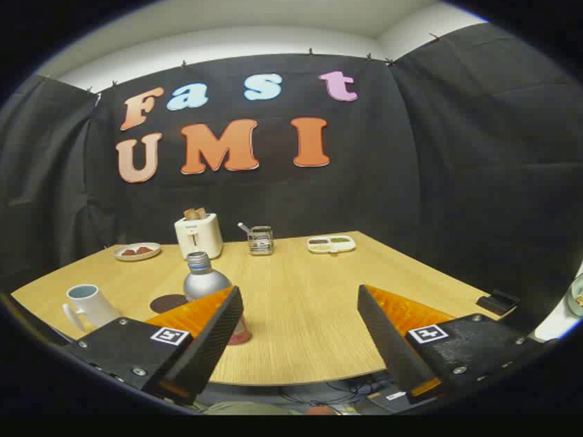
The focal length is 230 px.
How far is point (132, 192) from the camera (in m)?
0.915
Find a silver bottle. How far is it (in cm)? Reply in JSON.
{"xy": [204, 278], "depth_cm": 24.9}
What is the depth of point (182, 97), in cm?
88.8
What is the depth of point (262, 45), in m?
0.907
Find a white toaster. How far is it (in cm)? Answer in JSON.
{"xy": [198, 234], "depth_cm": 69.9}
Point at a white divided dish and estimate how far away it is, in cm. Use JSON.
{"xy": [331, 243], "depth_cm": 79.6}
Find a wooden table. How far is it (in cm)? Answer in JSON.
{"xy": [301, 314], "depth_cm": 38.4}
